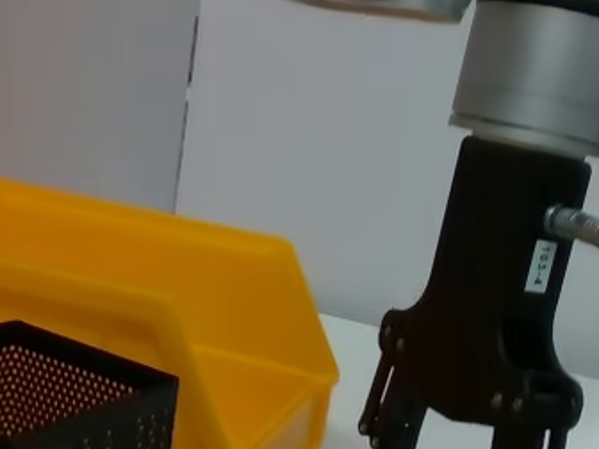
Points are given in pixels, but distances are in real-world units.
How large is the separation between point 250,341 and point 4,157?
231 millimetres

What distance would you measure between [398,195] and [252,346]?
0.352 meters

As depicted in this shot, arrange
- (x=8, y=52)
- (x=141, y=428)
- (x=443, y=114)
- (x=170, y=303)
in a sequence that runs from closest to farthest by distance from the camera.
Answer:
(x=141, y=428)
(x=170, y=303)
(x=8, y=52)
(x=443, y=114)

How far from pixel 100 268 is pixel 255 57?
363 mm

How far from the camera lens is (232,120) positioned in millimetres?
871

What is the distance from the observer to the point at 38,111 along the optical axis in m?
0.687

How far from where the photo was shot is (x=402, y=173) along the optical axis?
2.763ft

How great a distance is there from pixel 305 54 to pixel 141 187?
16.3cm

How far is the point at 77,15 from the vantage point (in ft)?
2.324

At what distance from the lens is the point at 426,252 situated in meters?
0.846

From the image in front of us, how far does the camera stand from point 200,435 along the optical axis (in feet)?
1.288

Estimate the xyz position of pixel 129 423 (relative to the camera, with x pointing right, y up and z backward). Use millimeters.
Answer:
(-50, -59, -322)

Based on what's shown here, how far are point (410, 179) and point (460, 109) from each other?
1.597ft

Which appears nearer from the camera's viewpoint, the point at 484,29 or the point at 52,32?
the point at 484,29

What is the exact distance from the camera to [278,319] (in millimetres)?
514

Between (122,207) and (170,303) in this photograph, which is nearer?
(170,303)

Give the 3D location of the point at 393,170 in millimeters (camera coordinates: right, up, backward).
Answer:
(73, 42, -844)

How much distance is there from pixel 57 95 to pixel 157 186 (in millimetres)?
169

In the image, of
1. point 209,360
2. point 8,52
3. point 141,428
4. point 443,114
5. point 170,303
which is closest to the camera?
point 141,428

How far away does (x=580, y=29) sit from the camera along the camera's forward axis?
1.092ft

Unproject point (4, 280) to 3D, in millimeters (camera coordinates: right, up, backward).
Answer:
(-108, -21, -407)

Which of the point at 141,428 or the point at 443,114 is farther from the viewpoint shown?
the point at 443,114

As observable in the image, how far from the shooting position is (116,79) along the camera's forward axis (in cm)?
77.0
